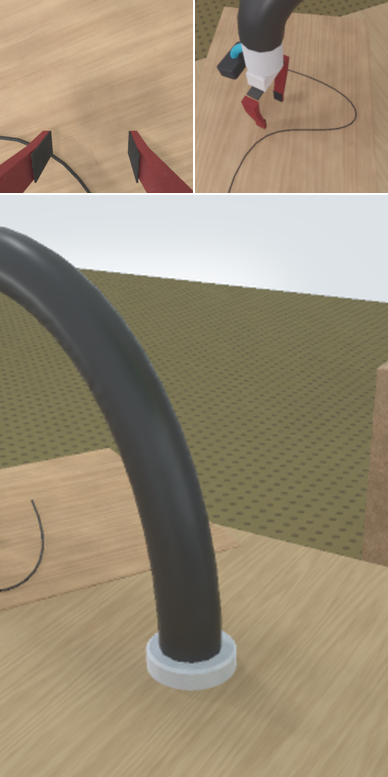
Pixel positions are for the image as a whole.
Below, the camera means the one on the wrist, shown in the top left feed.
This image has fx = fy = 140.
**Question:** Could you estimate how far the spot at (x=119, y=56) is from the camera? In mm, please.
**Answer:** The spot at (x=119, y=56) sits about 117 mm away.

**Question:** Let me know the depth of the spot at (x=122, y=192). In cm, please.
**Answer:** About 15 cm from the camera.

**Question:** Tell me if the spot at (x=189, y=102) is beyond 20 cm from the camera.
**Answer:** Nope.

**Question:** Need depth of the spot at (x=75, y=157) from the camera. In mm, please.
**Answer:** Close to 140 mm.

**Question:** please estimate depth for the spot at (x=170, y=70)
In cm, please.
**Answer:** 12 cm, roughly.

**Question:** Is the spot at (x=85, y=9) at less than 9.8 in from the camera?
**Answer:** Yep.

